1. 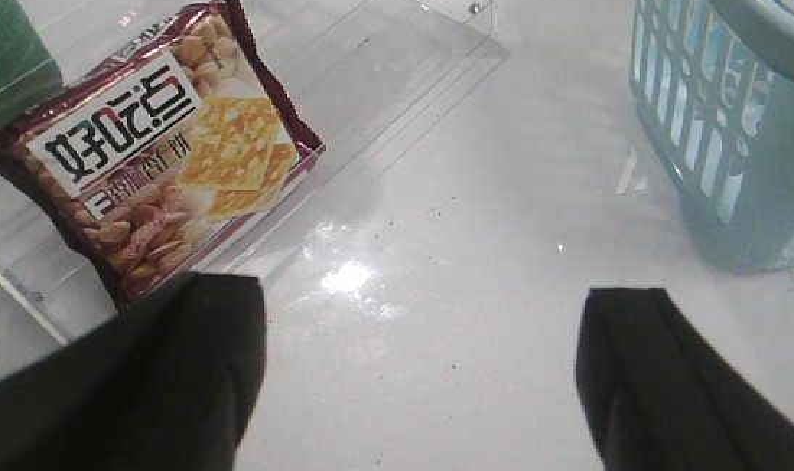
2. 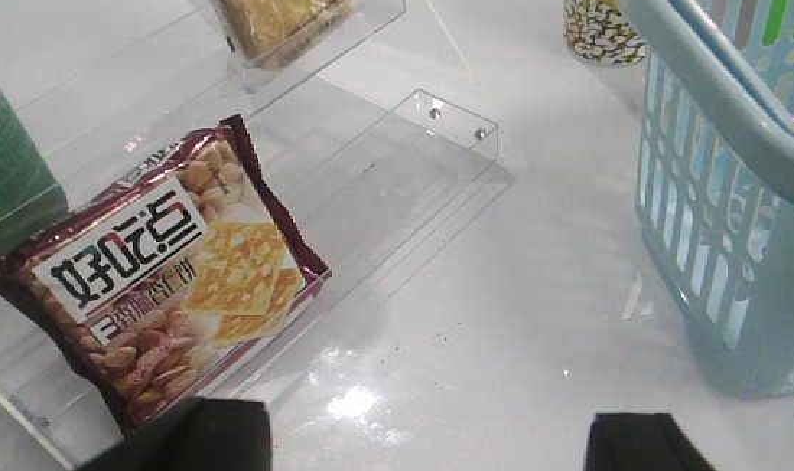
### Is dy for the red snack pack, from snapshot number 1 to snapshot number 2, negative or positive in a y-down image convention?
positive

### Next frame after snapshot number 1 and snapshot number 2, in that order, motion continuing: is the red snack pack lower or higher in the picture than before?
lower

